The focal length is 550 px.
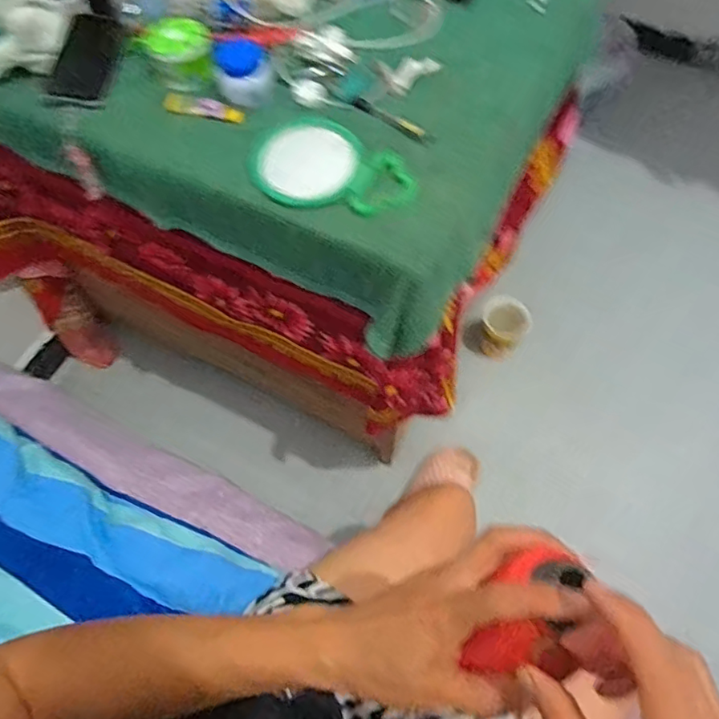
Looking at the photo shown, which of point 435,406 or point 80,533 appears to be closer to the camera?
point 80,533

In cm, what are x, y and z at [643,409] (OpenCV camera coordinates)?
(90.5, 16.0, 174.9)

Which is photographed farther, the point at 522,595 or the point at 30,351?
the point at 30,351

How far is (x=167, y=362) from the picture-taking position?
1333mm

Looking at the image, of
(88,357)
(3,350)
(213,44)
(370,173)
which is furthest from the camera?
(88,357)

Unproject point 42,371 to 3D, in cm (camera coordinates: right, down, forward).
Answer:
(-73.3, 2.7, 126.7)

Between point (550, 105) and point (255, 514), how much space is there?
2.364ft

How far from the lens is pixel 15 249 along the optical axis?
1.036 m

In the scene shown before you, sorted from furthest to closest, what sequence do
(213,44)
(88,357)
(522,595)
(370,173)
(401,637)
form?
(88,357), (213,44), (370,173), (401,637), (522,595)

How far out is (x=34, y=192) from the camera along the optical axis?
3.126ft

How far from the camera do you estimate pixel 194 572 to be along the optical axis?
23.61 inches

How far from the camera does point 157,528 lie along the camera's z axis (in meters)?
0.619

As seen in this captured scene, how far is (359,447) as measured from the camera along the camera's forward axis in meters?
1.178

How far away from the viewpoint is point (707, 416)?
1.632 m

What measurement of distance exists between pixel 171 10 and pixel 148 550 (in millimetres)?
652

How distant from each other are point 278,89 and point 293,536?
533mm

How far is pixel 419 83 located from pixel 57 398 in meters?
0.620

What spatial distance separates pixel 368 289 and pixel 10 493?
0.463 meters

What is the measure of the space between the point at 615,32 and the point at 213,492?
63.70 inches

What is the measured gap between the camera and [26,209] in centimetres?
96.6

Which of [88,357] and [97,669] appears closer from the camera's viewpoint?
[97,669]

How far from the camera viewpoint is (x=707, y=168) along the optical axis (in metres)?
1.741

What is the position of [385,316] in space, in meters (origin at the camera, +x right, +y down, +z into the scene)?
(0.029, -0.047, 0.604)
